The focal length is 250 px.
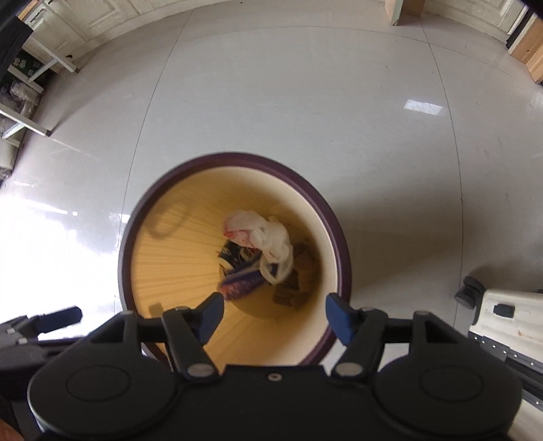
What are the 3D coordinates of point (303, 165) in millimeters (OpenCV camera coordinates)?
(51, -139, 487)

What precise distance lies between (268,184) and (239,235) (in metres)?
0.147

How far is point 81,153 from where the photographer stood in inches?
23.79

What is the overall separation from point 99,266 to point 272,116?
0.571m

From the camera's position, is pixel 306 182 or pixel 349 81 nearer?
pixel 306 182

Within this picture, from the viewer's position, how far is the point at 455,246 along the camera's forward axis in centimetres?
42.1

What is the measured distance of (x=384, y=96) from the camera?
1.556ft

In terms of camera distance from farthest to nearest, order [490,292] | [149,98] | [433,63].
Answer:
[149,98] → [433,63] → [490,292]

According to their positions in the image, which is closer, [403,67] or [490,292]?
[490,292]

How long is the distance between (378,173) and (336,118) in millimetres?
148

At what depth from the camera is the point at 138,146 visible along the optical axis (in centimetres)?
55.9

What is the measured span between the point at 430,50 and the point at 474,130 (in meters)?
0.273

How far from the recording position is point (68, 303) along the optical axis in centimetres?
55.7

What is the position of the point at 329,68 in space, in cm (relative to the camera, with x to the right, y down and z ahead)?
(12.4, -40.0, 50.1)

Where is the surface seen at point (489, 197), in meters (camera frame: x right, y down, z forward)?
(0.478, -0.086, 0.415)

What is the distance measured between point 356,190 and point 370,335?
16.80 inches

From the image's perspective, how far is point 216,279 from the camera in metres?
0.465

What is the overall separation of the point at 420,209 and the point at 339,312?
1.409 feet

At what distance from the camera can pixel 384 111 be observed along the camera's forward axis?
0.472m

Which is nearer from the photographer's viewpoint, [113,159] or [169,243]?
[169,243]

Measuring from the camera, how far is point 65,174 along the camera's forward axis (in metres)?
0.611

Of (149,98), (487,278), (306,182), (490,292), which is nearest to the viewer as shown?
(306,182)

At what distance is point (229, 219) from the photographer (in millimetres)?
387
